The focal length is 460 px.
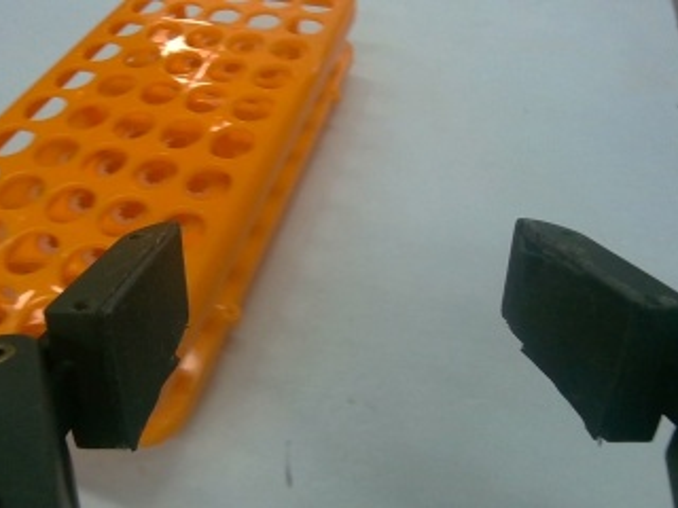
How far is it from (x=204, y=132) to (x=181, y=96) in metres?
0.03

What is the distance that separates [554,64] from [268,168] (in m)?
0.21

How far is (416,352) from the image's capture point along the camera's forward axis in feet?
0.59

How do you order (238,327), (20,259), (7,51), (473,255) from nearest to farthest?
1. (20,259)
2. (238,327)
3. (473,255)
4. (7,51)

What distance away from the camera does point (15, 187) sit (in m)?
0.17

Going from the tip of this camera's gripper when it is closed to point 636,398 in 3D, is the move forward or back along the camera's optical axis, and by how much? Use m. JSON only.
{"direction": "back", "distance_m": 0.038}

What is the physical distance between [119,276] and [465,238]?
0.17 metres

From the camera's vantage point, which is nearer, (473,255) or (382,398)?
(382,398)

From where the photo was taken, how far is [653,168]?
23.7 centimetres

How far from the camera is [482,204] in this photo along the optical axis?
0.735ft

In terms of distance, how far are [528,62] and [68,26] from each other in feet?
1.04

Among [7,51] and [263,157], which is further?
[7,51]

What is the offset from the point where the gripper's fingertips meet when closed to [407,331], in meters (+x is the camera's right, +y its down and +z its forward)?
(0.025, 0.024, 0.072)

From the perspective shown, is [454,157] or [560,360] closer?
[560,360]

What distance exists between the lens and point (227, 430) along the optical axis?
6.36 inches

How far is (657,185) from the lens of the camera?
23.0cm

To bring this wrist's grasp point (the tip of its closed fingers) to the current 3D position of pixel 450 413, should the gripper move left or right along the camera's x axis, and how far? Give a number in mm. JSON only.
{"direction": "right", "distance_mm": 37}

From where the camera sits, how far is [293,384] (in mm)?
172

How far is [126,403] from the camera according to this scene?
0.07 metres

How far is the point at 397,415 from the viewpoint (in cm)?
16.6

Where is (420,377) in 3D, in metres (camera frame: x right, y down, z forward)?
(0.030, 0.046, 0.174)

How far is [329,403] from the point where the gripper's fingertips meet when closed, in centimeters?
7.4

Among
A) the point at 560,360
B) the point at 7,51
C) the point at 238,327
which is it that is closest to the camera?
the point at 560,360

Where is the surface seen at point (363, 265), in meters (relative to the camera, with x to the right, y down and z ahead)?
(0.010, 0.005, 0.203)

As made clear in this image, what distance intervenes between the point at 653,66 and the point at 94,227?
1.046 feet

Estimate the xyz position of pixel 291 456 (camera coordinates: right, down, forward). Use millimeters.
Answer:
(-16, 69, 157)

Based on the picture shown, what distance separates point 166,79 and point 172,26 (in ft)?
0.15
